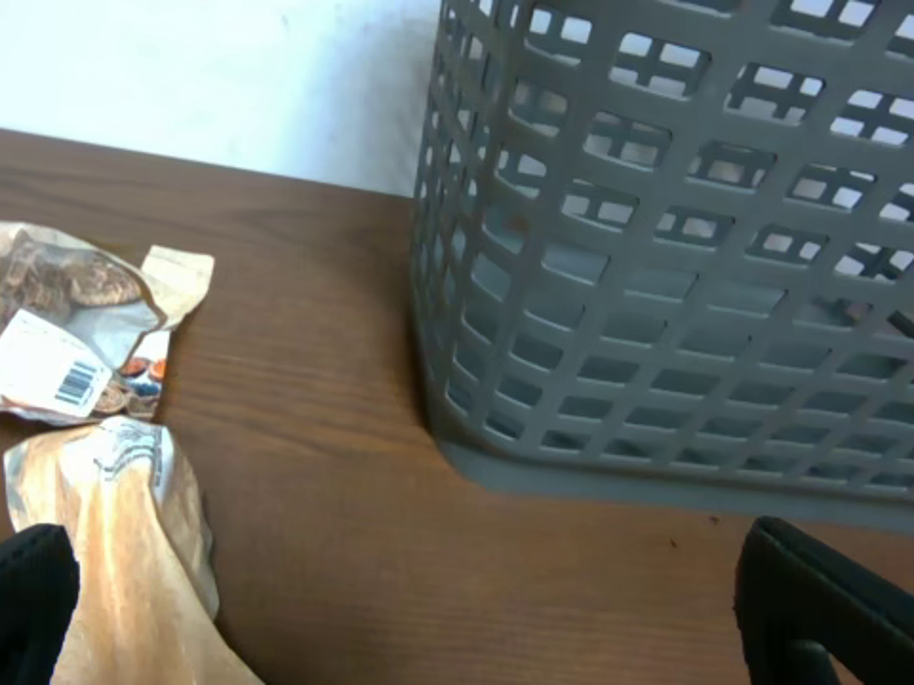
[request] How far is the pale tan packet at (99, 478) laterally from where the fingertips are?
(A) 0.094 m to the right
(B) 0.094 m to the left
[reply] (B)
[request] Distance from the end of the fingers to the barcode label at (44, 370), please.
(A) 0.230 m
(B) 0.125 m
[reply] (A)
[request] What forward distance along the tool axis separates the fingertips from the pale tan packet at (99, 478)?
(A) 0.047 m
(B) 0.104 m
[reply] (B)
